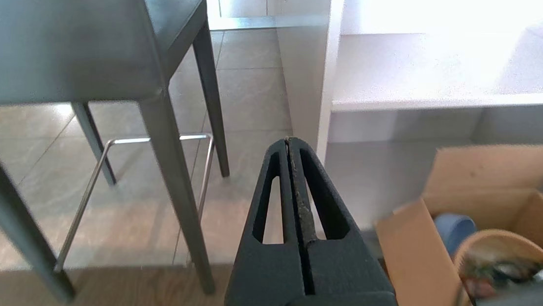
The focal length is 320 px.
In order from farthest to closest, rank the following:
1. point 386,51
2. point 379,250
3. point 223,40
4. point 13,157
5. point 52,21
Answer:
point 223,40, point 13,157, point 379,250, point 386,51, point 52,21

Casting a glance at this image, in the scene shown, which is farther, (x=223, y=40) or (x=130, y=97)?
(x=223, y=40)

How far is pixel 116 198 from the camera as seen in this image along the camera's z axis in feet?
3.30

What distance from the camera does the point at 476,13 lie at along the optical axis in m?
0.79

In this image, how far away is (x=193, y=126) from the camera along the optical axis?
52.47 inches

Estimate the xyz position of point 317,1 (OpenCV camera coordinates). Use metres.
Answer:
(0.079, -0.257, 0.542)

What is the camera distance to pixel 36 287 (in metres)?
0.77

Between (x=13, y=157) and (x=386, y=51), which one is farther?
(x=13, y=157)

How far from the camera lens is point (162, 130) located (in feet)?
1.55

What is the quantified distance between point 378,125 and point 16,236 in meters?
0.95

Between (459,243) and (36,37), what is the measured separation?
2.708 feet

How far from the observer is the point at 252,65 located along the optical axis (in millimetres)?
1768

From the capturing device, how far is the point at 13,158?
1.17 m

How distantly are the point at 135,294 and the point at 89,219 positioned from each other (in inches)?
12.67

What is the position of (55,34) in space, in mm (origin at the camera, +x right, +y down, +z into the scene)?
(-259, -143, 371)

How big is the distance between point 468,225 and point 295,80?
59.6 cm

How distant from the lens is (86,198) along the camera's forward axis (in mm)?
832
